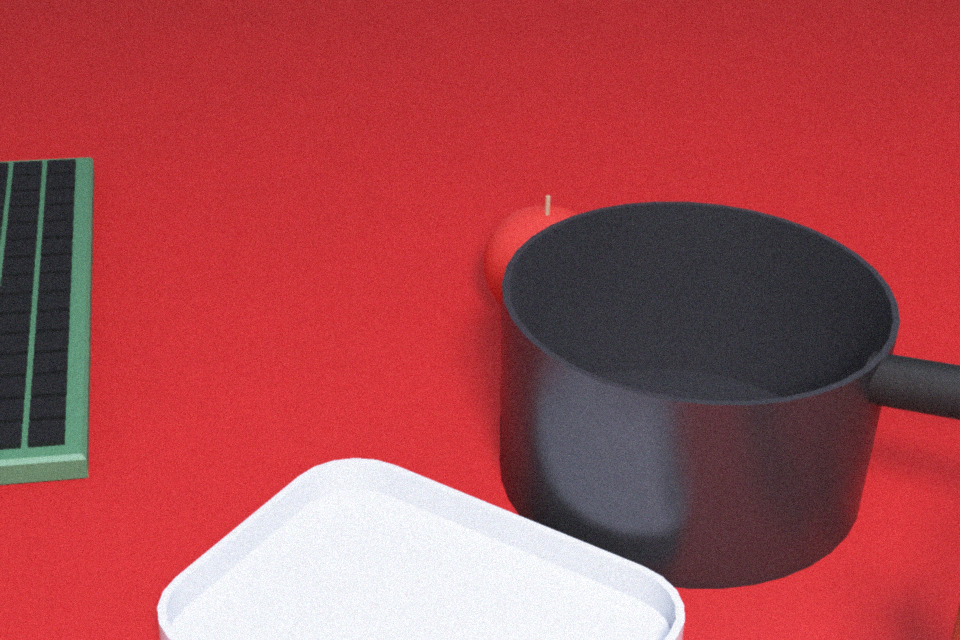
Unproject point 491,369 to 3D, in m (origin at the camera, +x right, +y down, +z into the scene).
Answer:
(0.006, 0.025, 0.861)

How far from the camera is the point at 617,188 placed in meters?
1.033

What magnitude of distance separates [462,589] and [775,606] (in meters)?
0.130

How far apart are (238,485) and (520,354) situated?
149 mm

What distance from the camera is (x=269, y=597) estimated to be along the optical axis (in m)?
0.706

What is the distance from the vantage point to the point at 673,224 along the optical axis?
32.20 inches

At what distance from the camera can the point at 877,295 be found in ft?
2.491

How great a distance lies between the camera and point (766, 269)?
2.680 ft

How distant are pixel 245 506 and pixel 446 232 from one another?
0.269 m

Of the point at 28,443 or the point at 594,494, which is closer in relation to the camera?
the point at 594,494

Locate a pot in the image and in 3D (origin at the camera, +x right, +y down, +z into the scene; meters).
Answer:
(702,340), at (0.109, 0.010, 0.848)

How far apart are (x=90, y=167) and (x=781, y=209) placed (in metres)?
0.405

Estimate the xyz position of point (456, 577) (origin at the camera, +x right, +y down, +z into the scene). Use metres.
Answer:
(-0.010, 0.107, 0.720)

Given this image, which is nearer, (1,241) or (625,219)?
(625,219)

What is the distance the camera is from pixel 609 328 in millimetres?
840

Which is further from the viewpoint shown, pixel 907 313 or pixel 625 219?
pixel 907 313

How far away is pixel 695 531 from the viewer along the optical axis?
0.706 m

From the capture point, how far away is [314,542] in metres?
0.736
